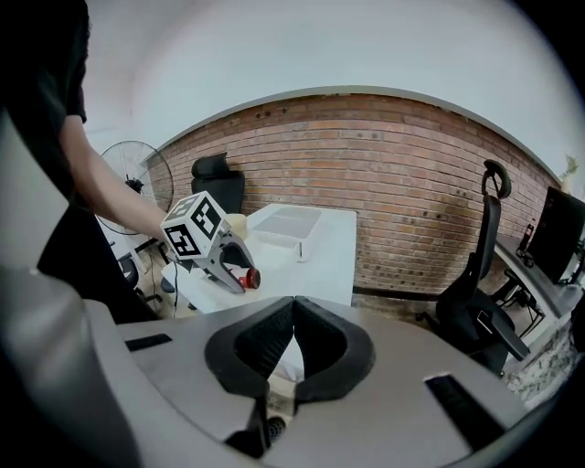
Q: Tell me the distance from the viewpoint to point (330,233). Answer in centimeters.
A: 59.8 cm.
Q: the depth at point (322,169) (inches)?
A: 32.5 in.
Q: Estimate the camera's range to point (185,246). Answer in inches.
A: 6.9 in.
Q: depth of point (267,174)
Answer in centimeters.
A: 96.5 cm.
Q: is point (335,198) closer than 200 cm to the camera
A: Yes.
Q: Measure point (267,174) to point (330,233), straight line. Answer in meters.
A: 0.661 m.
